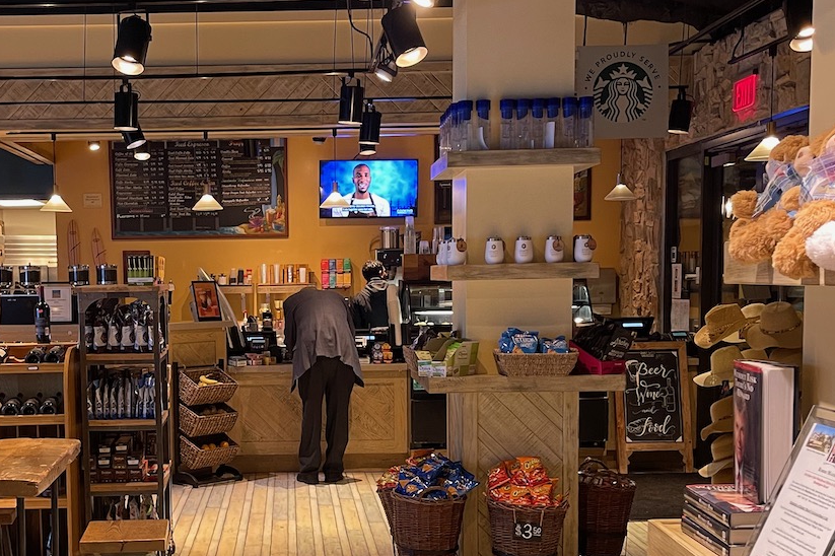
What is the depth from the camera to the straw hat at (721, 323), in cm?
216.2
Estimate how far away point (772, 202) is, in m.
1.815
